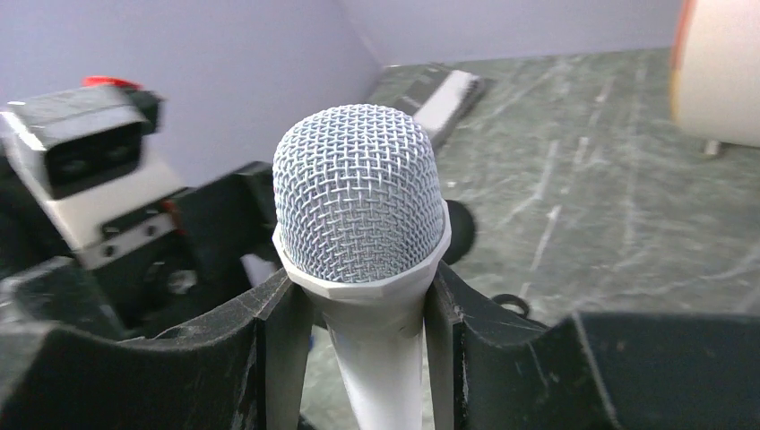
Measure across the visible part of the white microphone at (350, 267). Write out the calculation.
Real span ≈ 4.1 cm
Endpoints: (284, 268), (437, 266)
Span in pixels = √((437 − 284)² + (268 − 266)²) = 153 px
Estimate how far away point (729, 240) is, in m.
0.403
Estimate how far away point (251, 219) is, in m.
0.235
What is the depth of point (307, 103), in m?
0.825
